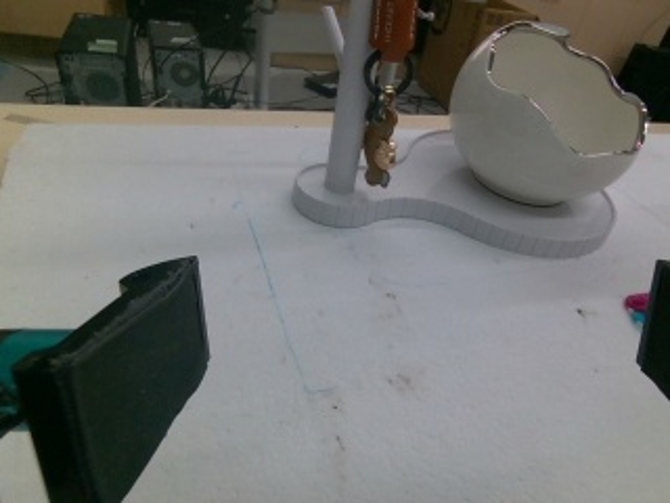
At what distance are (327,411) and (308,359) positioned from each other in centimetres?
2.8

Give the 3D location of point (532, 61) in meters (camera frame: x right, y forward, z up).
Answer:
(0.147, 0.325, 0.141)

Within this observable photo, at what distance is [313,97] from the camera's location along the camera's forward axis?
2.206 metres

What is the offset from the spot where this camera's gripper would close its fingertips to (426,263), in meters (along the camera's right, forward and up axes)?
(0.035, 0.161, 0.001)

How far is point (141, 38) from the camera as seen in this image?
5.788ft

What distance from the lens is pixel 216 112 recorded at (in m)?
0.445

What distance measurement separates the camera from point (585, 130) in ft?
1.105

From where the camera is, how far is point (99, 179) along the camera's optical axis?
0.973 feet

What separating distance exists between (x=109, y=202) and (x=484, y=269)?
0.750 ft

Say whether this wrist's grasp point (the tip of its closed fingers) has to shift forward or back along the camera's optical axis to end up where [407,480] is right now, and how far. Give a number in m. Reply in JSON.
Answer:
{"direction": "forward", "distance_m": 0.057}

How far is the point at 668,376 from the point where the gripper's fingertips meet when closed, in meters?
0.056

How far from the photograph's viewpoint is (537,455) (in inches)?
7.17

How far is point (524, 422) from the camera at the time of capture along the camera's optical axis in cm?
19.4

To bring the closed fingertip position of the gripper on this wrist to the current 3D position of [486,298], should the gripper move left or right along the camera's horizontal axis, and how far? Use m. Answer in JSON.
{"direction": "right", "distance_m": 0.067}

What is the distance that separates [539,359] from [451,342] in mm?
47

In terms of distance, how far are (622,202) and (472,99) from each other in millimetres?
194

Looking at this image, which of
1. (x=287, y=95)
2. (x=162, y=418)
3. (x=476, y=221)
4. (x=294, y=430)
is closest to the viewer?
(x=162, y=418)

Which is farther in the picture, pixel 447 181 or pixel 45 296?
pixel 447 181

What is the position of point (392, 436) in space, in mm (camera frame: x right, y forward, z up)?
(24, 182, -75)

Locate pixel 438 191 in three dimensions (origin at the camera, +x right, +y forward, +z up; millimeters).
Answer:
(73, 314, 42)

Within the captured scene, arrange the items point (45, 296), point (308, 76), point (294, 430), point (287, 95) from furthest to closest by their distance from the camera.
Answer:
point (308, 76), point (287, 95), point (45, 296), point (294, 430)

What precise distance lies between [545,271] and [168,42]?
5.006 feet

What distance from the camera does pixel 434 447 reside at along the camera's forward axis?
180mm

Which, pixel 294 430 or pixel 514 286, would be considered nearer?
pixel 294 430

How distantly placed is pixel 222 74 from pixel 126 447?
2219mm

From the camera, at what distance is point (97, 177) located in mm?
299

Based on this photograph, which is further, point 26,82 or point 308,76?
point 308,76
